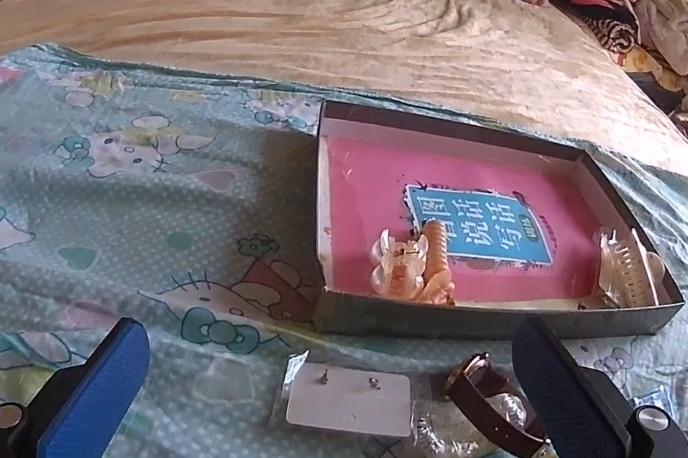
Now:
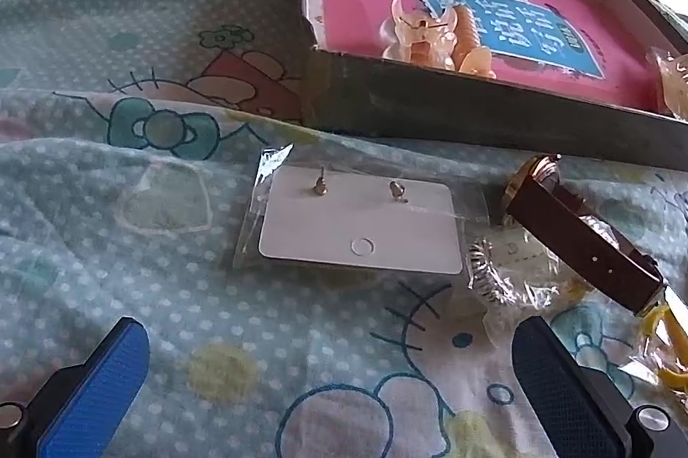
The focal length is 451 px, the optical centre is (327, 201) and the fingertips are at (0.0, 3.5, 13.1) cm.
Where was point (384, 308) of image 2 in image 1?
[361, 452]
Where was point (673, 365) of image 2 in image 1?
out of view
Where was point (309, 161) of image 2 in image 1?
[318, 360]
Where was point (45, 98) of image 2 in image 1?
[132, 295]
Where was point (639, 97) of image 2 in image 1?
[580, 277]
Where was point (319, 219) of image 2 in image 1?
[323, 400]
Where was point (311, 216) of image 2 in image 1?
[318, 399]
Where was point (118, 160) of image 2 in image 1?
[193, 354]
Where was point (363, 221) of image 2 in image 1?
[351, 403]
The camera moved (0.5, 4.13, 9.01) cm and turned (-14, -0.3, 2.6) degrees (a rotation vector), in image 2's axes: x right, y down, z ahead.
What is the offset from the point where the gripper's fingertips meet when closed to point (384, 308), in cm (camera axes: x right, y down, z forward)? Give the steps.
Same point in image 1: (361, 452)
Lens distortion: too large to triangulate
Depth by eye ≈ 14.3 cm
Right of the camera = (x - centre x) * depth / focal length = (384 - 327) * 14.3 / 451 = 1.8 cm
Down from the camera = (y - centre y) * depth / focal length = (308 - 201) * 14.3 / 451 = 3.4 cm
Offset = (right, down, depth) - fingertips = (1.8, 3.4, 14.3) - (0.0, 3.5, 13.1) = (1.8, -0.1, 1.2) cm
Would the fingertips close on that exact spot? maybe
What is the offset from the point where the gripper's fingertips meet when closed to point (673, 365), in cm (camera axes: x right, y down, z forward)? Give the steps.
Same point in image 1: out of view, so can't triangulate
Depth by eye ≈ 13.5 cm
Right of the camera ≈ 14.1 cm
Down from the camera ≈ 6.7 cm
Offset = (right, down, depth) - fingertips = (14.1, 6.7, 13.5) - (0.0, 3.5, 13.1) = (14.1, 3.2, 0.4) cm
Would the fingertips close on that exact spot? no
